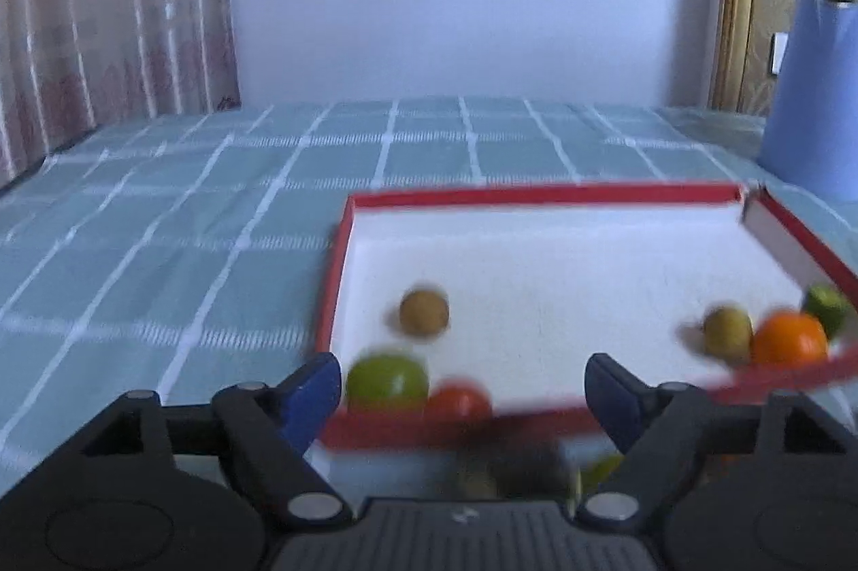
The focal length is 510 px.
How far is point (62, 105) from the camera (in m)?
0.743
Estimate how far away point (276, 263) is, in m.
0.316
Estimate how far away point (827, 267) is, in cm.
27.8
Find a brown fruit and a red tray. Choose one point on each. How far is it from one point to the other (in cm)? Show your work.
Brown fruit: pixel (424, 312), depth: about 25.3 cm
Red tray: pixel (336, 285), depth: about 25.6 cm
Difference across the image: about 4.8 cm
Depth difference = 25.6 - 25.3 = 0.3 cm
Total distance = sqrt(difference across the image^2 + depth difference^2) = sqrt(4.8^2 + 0.3^2) = 4.8 cm
